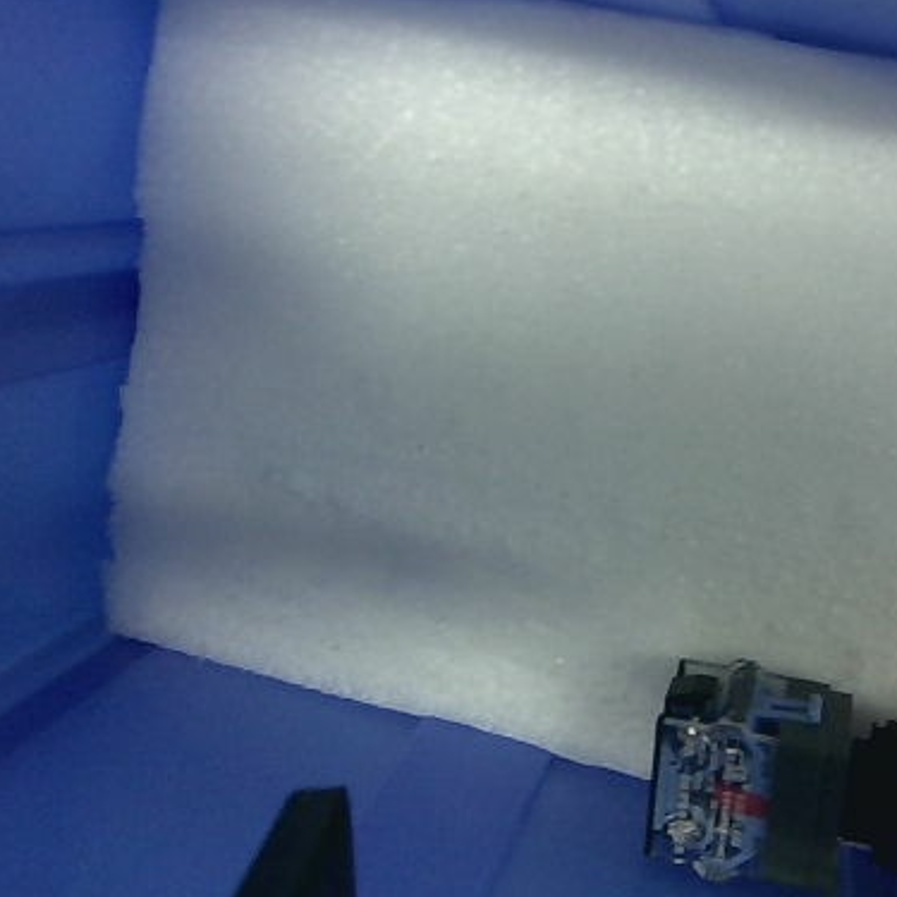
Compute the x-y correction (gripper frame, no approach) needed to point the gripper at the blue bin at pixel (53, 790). Left 0.121 m / down 0.025 m.
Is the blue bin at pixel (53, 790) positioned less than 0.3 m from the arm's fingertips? Yes.
